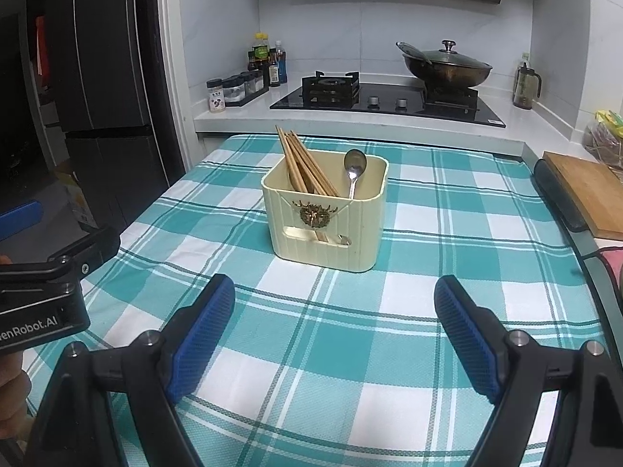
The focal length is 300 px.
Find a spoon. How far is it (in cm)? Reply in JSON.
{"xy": [354, 170], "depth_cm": 44.5}
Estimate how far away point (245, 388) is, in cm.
26.0
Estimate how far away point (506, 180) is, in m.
0.61
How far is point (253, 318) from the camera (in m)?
0.34
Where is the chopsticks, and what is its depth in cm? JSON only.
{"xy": [304, 165], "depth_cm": 45.1}
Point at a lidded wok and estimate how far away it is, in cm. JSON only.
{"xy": [446, 66], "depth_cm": 79.7}
